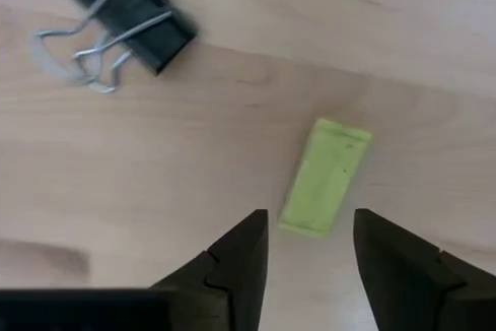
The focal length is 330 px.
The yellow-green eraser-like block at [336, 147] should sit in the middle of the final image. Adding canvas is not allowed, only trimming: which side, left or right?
Left.
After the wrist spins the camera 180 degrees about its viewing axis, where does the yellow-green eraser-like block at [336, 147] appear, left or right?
Left.
